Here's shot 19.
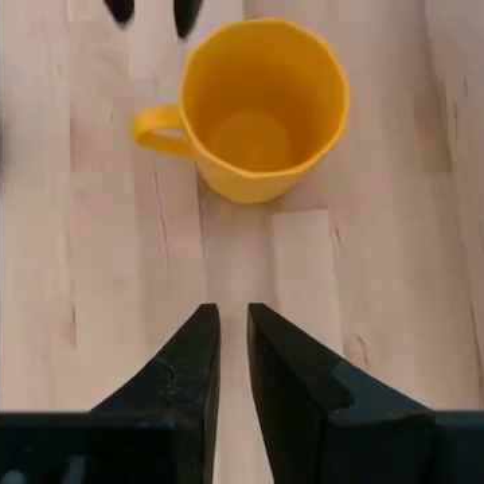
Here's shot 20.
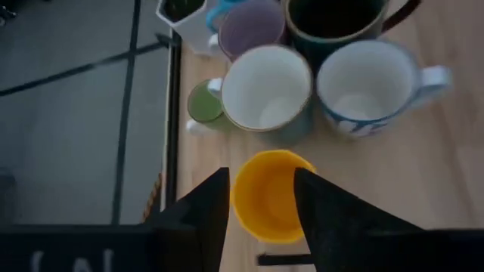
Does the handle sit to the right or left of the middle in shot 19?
Left.
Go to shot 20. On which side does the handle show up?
Right.
